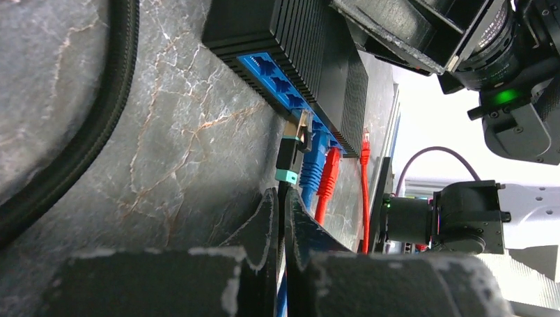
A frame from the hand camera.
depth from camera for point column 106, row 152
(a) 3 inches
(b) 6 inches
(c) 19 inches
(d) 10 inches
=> a
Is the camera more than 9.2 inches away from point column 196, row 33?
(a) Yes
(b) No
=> b
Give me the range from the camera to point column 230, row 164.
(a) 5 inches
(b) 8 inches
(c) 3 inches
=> a
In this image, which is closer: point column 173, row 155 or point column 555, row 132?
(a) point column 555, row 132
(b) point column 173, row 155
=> b
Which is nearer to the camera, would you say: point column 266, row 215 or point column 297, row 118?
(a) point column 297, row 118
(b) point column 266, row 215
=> b
